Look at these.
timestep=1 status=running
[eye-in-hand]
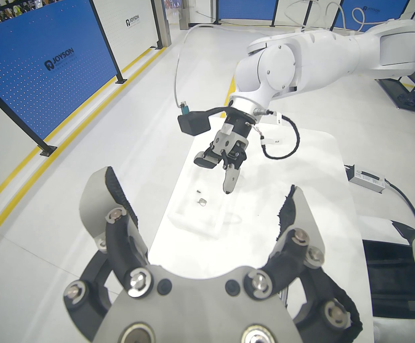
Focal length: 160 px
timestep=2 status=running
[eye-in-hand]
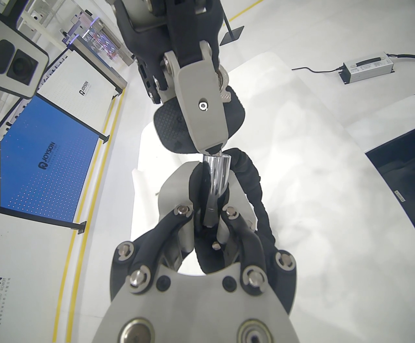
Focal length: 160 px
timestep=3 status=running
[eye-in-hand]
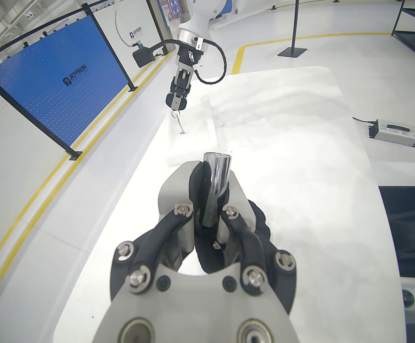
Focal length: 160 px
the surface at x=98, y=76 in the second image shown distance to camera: 3.01 m
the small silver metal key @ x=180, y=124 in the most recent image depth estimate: 0.49 m
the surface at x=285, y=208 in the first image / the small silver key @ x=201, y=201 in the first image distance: 0.43 m
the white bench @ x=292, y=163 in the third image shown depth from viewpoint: 0.36 m
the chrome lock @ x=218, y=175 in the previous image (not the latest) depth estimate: 0.10 m
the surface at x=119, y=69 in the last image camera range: 2.35 m
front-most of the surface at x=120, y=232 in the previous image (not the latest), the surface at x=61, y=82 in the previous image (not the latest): The surface at x=120, y=232 in the previous image (not the latest)
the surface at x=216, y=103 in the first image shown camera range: 1.99 m
